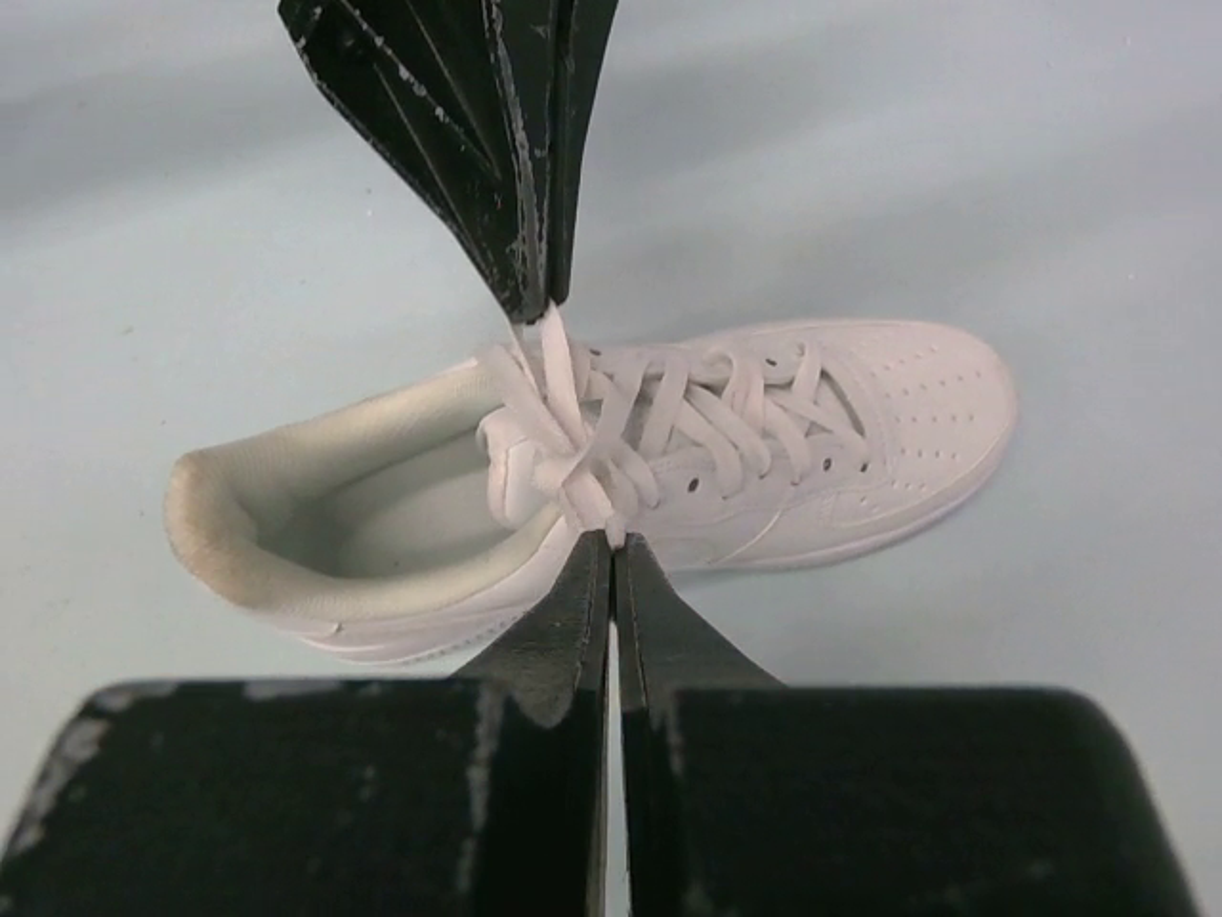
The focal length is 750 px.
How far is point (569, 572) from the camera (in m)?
0.120
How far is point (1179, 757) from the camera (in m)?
0.274
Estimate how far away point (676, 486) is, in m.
0.204
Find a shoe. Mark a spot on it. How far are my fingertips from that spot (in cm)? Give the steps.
Where the fingertips would meet: at (613, 547), depth ≈ 14.9 cm
Shoe: at (392, 526), depth ≈ 26.9 cm
Forward = object depth - fingertip depth = 26.9 - 14.9 = 12.0 cm
Right of the fingertips ≈ -8.1 cm
Down from the fingertips ≈ 0.6 cm
Total distance = sqrt(forward^2 + right^2 + down^2) = sqrt(12.0^2 + (-8.1)^2 + 0.6^2) = 14.5 cm
